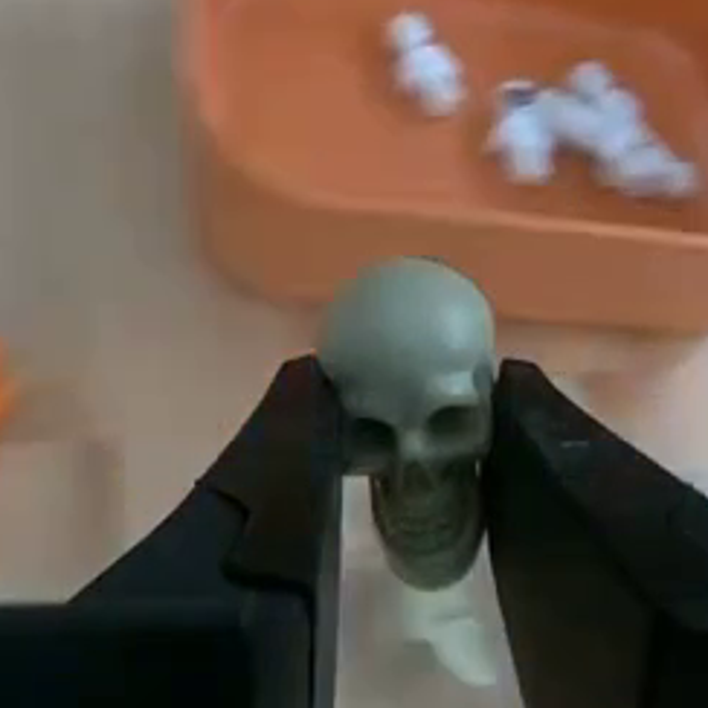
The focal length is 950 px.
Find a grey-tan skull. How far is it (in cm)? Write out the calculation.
Pixel: (404, 343)
Edges: (407, 259), (407, 581)
Size in the image = 581 - 259 = 322 px
Actual size: about 3.5 cm
Distance from the camera = focal length * actual size / size in the image = 950 * 3.5 / 322 = 10.3 cm
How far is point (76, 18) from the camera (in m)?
0.287
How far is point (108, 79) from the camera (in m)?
0.280
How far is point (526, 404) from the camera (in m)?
0.094
